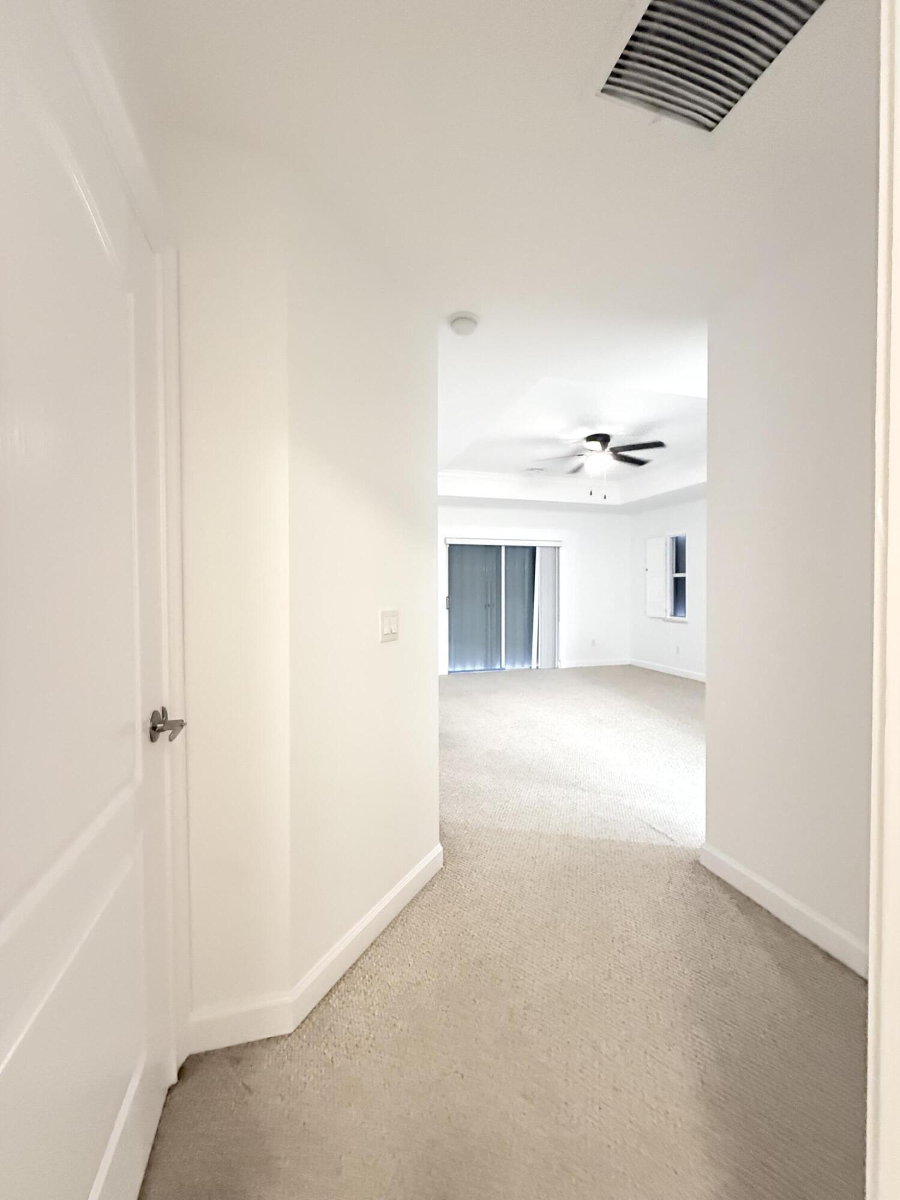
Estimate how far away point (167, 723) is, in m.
1.07
